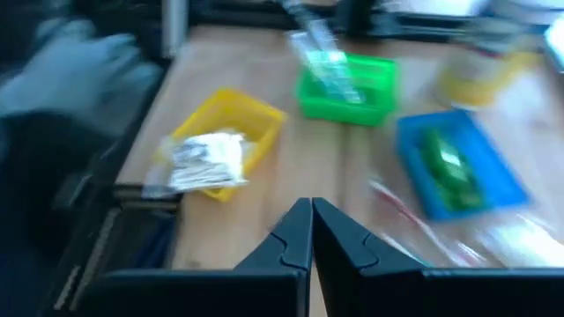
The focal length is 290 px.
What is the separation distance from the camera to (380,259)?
0.06m

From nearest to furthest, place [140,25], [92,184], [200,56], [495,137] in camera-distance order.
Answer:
[92,184]
[495,137]
[200,56]
[140,25]

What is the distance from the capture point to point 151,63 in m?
0.61

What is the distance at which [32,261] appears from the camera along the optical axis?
0.35 m

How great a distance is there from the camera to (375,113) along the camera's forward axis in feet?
1.43

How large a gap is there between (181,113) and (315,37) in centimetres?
25.9

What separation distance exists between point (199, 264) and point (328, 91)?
31.6 centimetres

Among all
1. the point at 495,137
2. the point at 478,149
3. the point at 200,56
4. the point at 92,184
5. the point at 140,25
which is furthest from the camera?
the point at 140,25

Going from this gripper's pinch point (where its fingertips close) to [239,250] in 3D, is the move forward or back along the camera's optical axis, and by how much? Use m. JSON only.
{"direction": "forward", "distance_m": 0.249}

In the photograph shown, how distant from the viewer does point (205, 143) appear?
1.180ft

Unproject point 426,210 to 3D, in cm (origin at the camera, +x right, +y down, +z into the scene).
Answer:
(18.7, 7.0, 38.4)

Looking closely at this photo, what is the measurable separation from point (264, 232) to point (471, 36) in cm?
40.2

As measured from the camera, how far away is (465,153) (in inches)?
16.33

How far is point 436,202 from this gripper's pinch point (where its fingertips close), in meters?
0.30

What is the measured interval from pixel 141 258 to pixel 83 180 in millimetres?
121

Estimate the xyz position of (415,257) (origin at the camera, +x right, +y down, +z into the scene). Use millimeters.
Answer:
(160, 124, 355)

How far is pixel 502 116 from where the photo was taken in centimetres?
48.6

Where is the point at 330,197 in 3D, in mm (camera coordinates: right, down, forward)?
(60, 55, 400)

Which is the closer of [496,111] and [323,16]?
[496,111]

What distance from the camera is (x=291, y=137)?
17.99 inches

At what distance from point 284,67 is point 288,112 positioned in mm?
116

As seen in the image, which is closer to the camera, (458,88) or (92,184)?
(92,184)

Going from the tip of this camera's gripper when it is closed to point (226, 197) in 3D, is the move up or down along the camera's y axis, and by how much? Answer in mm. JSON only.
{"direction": "down", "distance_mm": 34}

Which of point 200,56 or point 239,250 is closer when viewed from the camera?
point 239,250

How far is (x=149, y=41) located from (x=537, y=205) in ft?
2.56

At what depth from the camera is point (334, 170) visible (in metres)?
0.42

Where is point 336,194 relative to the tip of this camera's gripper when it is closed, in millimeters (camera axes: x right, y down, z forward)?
(58, 32, 294)
